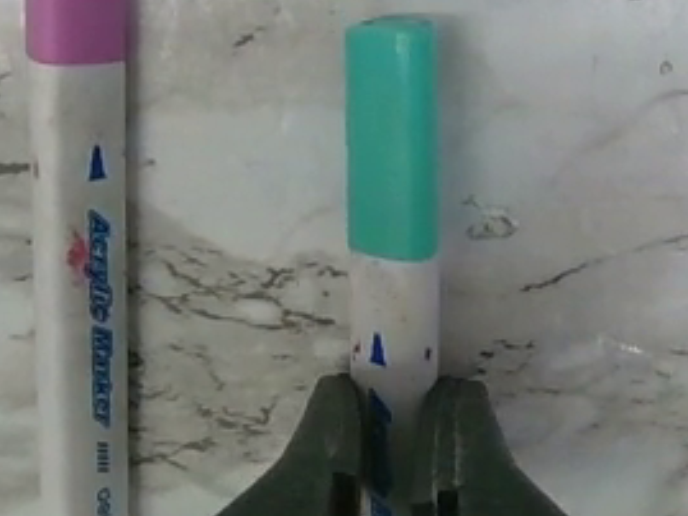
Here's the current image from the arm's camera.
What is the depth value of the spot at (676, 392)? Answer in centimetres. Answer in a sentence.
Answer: The z-distance from the camera to the spot at (676, 392) is 14.6cm.
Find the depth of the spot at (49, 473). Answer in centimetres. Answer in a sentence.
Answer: Looking through the camera, the spot at (49, 473) is about 15.5cm away.
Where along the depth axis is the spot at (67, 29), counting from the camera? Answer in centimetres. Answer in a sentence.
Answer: The spot at (67, 29) sits 13.3cm from the camera.
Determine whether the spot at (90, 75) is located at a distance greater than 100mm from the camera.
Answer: Yes.
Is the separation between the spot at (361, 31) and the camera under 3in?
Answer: No.
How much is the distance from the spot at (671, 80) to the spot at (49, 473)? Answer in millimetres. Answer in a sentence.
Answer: The Euclidean distance from the spot at (671, 80) to the spot at (49, 473) measures 107mm.
